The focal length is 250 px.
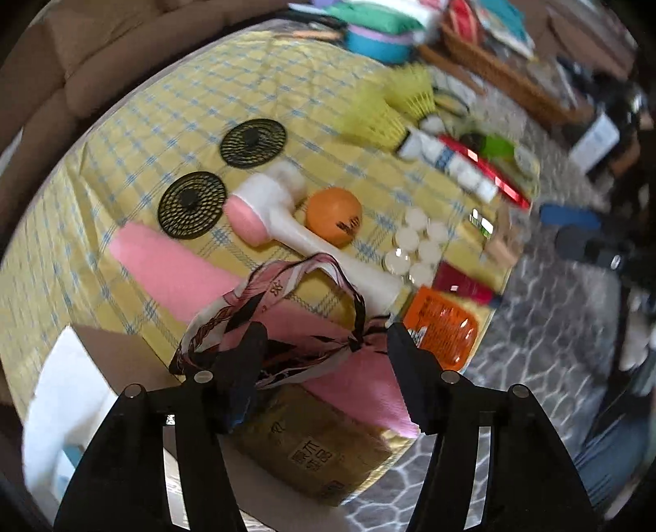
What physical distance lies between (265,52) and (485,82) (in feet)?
1.17

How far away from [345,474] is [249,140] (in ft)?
0.88

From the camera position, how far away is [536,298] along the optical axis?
17.7 cm

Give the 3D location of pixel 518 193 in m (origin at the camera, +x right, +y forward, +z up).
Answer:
(0.193, 0.196, 0.072)

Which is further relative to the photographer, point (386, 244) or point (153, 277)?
point (386, 244)

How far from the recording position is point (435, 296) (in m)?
0.15

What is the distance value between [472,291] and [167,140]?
327 mm

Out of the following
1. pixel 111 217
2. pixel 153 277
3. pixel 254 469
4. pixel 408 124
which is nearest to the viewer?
pixel 254 469

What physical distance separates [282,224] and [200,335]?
85 millimetres

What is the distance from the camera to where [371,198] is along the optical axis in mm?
197

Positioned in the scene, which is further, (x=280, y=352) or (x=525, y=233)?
(x=525, y=233)

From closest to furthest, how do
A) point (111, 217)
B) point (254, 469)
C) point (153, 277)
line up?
point (254, 469)
point (153, 277)
point (111, 217)

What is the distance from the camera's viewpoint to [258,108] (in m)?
0.23

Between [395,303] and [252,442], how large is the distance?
12.9 centimetres

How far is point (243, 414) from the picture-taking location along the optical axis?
0.231 ft

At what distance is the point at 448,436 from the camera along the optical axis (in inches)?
1.98

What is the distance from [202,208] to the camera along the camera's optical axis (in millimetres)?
186

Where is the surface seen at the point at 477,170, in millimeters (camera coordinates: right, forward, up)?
(136, 191, 86)

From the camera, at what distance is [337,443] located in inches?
4.52

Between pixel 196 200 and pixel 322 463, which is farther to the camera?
pixel 196 200

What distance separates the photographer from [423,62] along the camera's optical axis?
0.29 meters

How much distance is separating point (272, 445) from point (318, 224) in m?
0.13

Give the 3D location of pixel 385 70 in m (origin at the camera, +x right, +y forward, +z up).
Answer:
(0.081, 0.268, 0.269)
